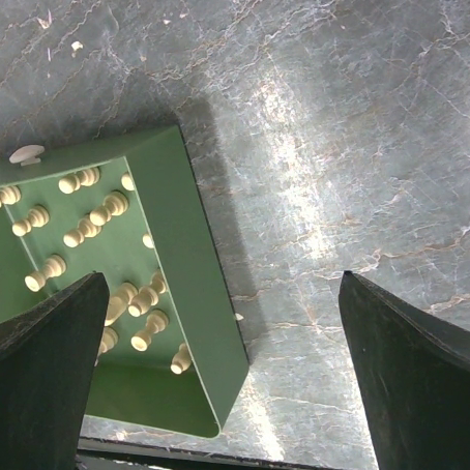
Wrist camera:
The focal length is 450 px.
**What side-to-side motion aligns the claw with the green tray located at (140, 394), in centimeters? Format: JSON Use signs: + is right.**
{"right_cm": -6.6}

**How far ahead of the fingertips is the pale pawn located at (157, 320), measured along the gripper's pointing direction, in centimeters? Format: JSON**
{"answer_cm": 8.2}

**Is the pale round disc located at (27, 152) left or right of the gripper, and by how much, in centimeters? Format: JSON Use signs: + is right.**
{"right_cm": -11.9}

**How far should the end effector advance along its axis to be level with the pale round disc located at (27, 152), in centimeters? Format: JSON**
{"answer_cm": 12.8}

